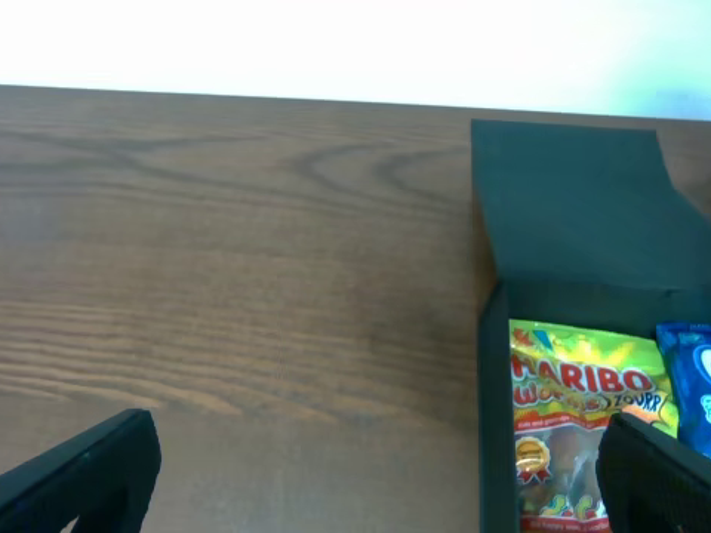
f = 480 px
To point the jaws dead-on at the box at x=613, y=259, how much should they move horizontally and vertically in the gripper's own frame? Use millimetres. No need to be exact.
right 177 mm; down 79 mm
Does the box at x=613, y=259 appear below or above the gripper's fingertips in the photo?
above
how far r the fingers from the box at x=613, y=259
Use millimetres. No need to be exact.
316 mm
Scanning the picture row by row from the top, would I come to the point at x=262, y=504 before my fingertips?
no
